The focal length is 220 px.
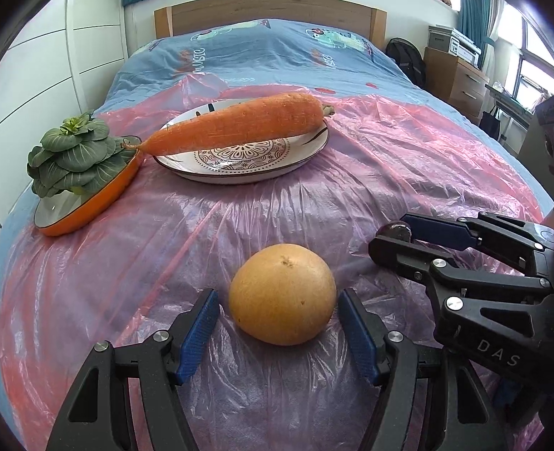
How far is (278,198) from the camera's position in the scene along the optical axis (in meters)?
0.16

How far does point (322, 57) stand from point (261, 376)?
1021 mm

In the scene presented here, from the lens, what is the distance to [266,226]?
0.466 feet

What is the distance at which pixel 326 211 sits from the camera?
0.15 metres

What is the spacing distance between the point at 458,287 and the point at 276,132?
0.19 m

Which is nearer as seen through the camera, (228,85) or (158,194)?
(158,194)

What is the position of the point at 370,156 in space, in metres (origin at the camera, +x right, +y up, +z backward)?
(0.090, 0.067, -0.190)

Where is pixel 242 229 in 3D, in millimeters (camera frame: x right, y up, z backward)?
(-22, -3, -139)

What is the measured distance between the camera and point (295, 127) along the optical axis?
20.4 centimetres

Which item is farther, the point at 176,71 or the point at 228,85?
the point at 176,71

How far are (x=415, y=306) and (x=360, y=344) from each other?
0.05 m

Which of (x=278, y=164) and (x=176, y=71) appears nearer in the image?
(x=278, y=164)

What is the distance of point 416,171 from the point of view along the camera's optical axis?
0.18 meters

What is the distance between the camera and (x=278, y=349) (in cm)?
9.6

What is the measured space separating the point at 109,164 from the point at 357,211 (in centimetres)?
24.4

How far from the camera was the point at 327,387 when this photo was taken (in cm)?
8.0

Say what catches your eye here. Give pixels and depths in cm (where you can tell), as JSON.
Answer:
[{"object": "carrot", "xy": [236, 127], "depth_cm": 18.4}, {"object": "orange dish", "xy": [93, 204], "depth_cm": 14.6}, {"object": "leafy greens", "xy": [70, 154]}, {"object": "dark purple fruit", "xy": [395, 232], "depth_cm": 12.1}, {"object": "patterned plate", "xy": [240, 166], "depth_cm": 18.8}]

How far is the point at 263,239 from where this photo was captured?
0.442 feet
